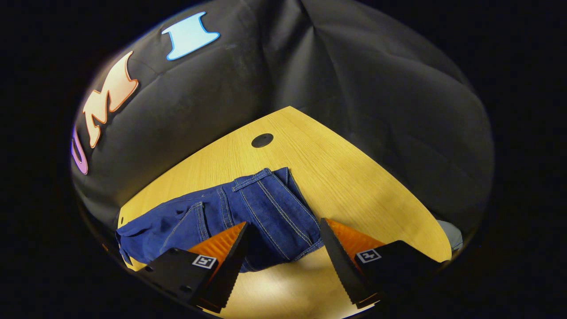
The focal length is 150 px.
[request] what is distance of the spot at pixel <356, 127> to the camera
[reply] Maybe 58.2 centimeters.
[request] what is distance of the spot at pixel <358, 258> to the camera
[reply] Maybe 6.1 centimeters.
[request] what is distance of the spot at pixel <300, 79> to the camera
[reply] Maybe 46.1 centimeters.
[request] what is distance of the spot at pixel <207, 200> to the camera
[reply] Maybe 21.1 centimeters.
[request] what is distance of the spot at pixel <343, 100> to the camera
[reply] Maybe 54.3 centimeters.
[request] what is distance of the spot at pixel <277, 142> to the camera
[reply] Maybe 32.2 centimeters.
